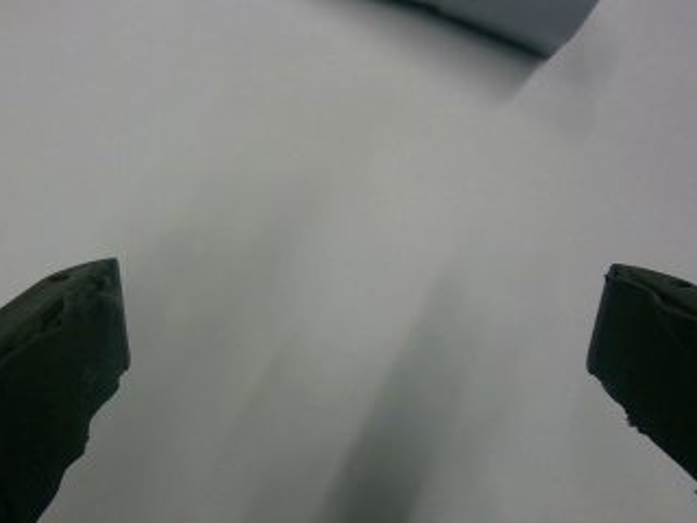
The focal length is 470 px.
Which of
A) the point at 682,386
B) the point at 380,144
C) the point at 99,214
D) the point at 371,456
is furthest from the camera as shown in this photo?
the point at 380,144

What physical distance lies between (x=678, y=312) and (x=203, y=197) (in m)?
0.14

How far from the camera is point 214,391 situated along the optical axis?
0.455 ft

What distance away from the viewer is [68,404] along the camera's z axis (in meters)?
0.07

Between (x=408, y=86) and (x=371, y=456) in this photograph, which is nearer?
(x=371, y=456)

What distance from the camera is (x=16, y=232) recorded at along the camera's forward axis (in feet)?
0.50

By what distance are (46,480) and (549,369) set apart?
0.14m

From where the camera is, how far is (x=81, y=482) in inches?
4.88

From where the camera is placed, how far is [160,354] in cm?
14.1

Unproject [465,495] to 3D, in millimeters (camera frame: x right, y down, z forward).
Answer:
(32, 66, 135)

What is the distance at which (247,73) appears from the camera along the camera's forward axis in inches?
7.56

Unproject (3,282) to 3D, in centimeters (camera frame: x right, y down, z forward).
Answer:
(-11.2, 0.7, 14.4)

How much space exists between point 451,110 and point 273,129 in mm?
73

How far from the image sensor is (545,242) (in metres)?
0.17

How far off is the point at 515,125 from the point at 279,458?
154mm

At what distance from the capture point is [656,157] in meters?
0.20

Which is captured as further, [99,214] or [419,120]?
[419,120]
